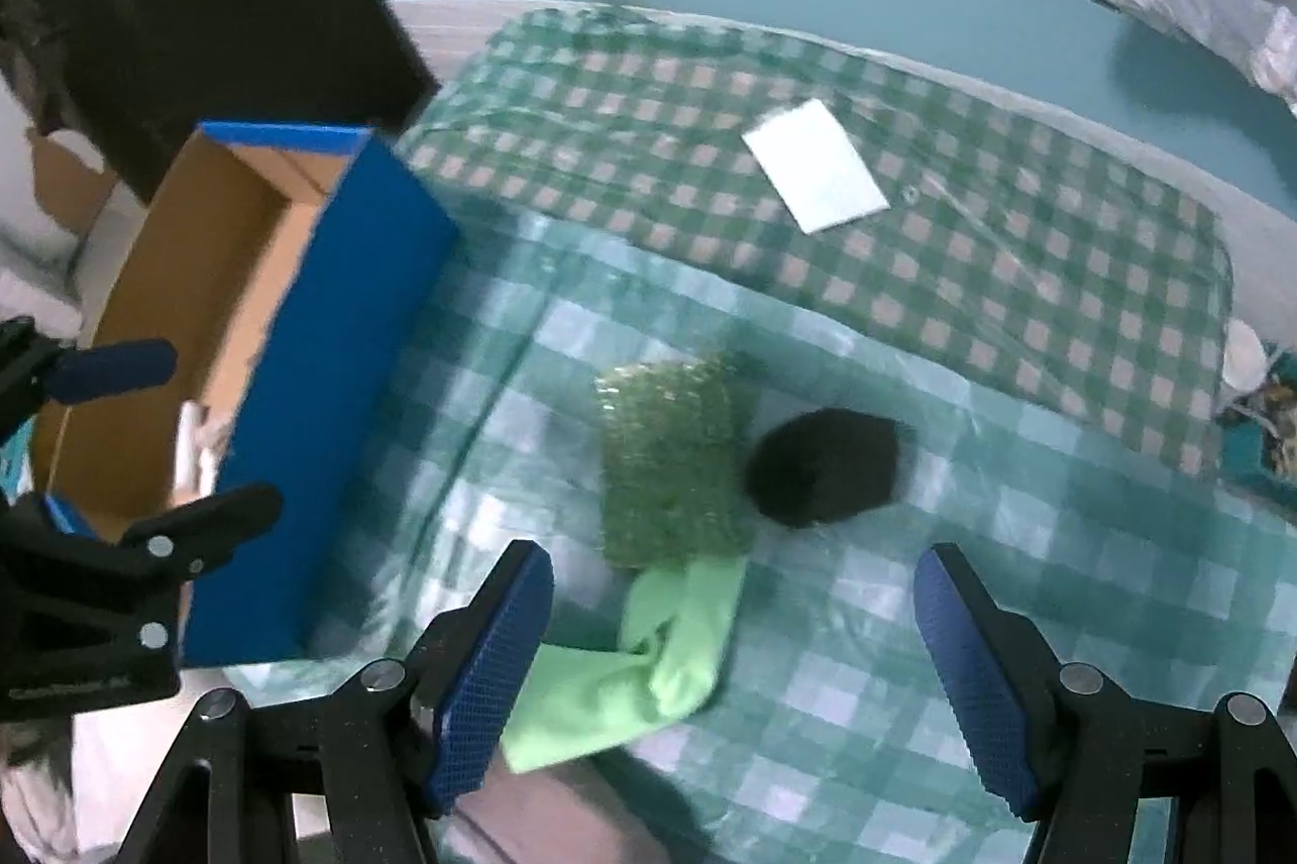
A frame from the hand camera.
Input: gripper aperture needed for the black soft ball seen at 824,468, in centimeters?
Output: I'd estimate 5 cm.
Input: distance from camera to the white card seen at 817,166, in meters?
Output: That's 0.73 m.
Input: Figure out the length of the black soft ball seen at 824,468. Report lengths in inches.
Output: My estimate is 3 in.
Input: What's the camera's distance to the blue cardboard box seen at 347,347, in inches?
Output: Roughly 12 in from the viewpoint.
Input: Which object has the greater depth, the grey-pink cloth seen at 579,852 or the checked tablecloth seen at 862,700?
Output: The checked tablecloth is the more distant one.
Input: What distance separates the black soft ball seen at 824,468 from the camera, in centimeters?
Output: It's about 26 cm away.
